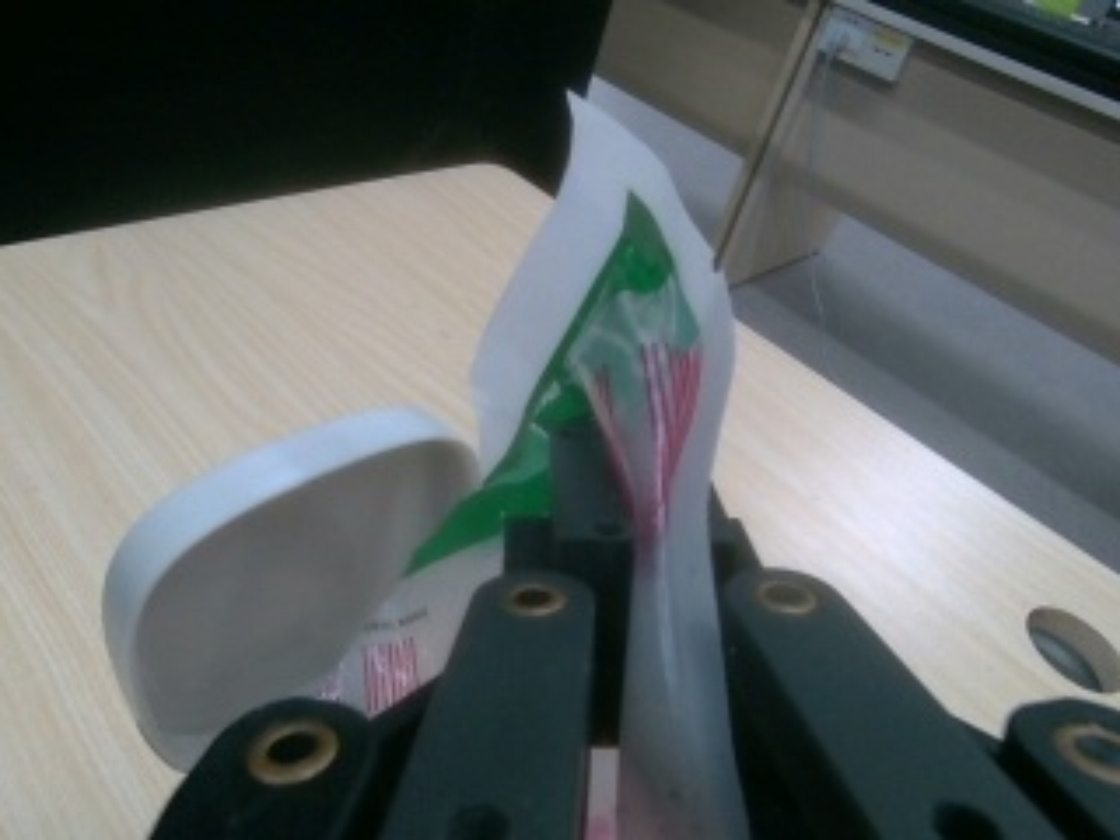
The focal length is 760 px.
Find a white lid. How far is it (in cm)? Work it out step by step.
Pixel: (257, 568)
Endpoints: (115, 675), (456, 442)
Apparent size = sqrt((456 - 115)**2 + (675 - 442)**2) = 413 px
Physical size ~ 6.7 cm
Distance = focal length * physical size / apparent size = 760 * 6.7 / 413 = 12.3 cm
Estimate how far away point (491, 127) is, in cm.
121.6
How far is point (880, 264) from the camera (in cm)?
236.0
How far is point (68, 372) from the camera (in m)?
0.376
